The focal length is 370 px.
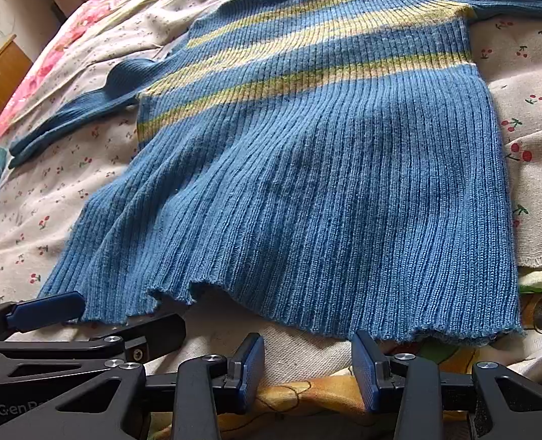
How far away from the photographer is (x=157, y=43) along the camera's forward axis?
55.2 centimetres

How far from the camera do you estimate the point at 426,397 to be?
71 millimetres

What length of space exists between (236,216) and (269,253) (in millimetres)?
29

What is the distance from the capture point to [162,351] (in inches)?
6.34

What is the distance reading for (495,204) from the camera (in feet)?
0.51

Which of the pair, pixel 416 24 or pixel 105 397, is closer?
pixel 105 397

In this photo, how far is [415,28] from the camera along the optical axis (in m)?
0.28

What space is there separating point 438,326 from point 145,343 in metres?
0.12

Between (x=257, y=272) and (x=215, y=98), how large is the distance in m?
0.21

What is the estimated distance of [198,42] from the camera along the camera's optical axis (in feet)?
1.46

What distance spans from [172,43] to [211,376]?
546 mm

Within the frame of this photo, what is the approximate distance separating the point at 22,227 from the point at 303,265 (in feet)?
1.09

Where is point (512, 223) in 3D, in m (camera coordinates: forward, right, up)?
(0.147, 0.109, 0.000)

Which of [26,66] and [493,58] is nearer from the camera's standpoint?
[493,58]

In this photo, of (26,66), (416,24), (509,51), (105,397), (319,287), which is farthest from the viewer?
(26,66)

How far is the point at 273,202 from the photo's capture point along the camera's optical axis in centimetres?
21.0

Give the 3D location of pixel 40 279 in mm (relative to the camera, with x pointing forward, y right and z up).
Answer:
(267, -191, -44)

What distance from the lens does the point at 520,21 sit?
24.8 cm

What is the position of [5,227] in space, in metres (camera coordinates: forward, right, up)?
(0.445, -0.382, -0.003)

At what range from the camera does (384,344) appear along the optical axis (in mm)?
157

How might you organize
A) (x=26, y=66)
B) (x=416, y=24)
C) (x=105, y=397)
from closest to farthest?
(x=105, y=397) → (x=416, y=24) → (x=26, y=66)

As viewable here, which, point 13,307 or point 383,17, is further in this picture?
point 383,17

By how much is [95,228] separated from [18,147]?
397mm
